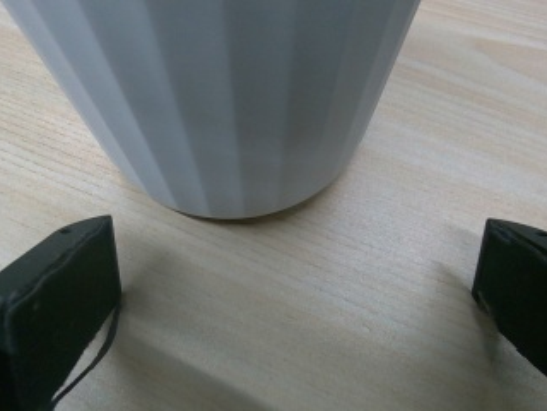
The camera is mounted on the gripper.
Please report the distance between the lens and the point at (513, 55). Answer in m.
0.144 metres.

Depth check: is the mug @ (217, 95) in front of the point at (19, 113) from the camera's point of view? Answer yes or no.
Yes.

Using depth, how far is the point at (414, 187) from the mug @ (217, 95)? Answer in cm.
7.9 centimetres.

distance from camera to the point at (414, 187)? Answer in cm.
11.7 centimetres.

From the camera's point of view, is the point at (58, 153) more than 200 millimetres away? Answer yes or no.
No.

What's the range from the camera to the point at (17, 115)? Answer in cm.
12.6 centimetres.

